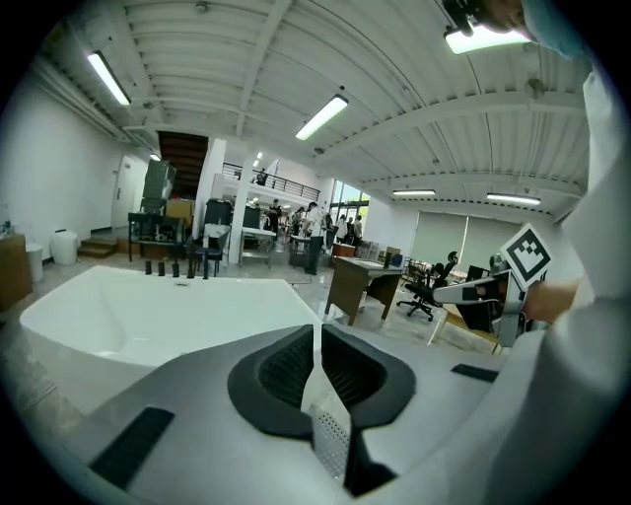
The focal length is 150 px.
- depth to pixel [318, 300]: 7.1 feet.
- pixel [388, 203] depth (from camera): 16.7 feet.
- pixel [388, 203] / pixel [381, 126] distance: 12.4 feet.
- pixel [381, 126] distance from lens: 5.8 feet.
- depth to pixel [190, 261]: 2.6 feet.
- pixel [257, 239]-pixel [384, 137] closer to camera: Pixel [384, 137].
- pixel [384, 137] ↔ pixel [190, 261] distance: 10.4 feet.
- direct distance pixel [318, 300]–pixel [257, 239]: 6.7 feet.
